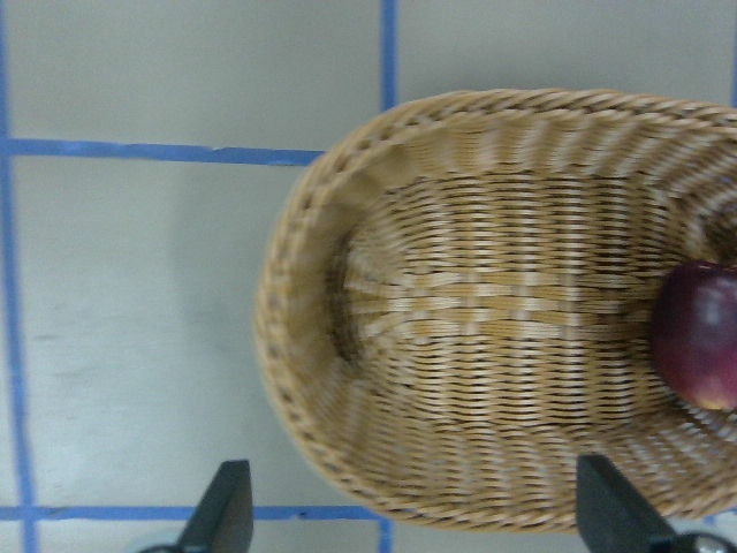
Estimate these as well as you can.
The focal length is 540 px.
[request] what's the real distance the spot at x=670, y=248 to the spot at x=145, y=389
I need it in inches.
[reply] Best guess: 14.1 inches.
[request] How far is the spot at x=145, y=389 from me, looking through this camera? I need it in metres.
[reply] It's about 0.344 metres away.
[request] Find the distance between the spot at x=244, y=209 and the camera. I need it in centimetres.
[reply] 33.6 centimetres from the camera.
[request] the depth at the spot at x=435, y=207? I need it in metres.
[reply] Its depth is about 0.337 metres.
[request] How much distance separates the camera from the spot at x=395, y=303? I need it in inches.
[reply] About 13.4 inches from the camera.
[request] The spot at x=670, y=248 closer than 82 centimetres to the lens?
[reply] Yes.
